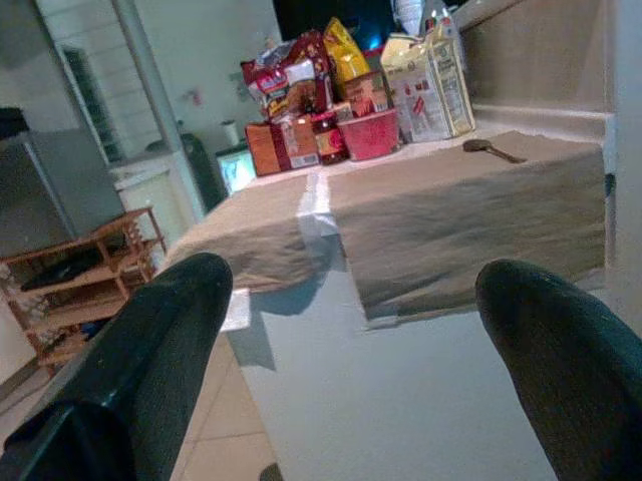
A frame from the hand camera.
From the viewpoint of this photo, the spot at pixel x=441, y=163 is 61 cm away.
The distance from the camera to the spot at pixel x=391, y=83 exceeds that to the spoon at pixel x=489, y=149 by 24 cm.
The cream carton at pixel x=431, y=75 lies at roughly 76 cm from the camera.
Subtracting the depth of the spot at pixel x=288, y=368 from that of the dark jar at pixel x=323, y=135 gives 23 cm.
Looking at the red tub at pixel x=371, y=135 and the spot at pixel x=368, y=268, the one further back is the red tub at pixel x=371, y=135.
distance from the dark jar at pixel x=323, y=135 to the cream carton at pixel x=431, y=75 is roughly 24 cm
Depth-wise, of the spot at pixel x=370, y=124 and the spot at pixel x=235, y=232, the nearer is the spot at pixel x=235, y=232.
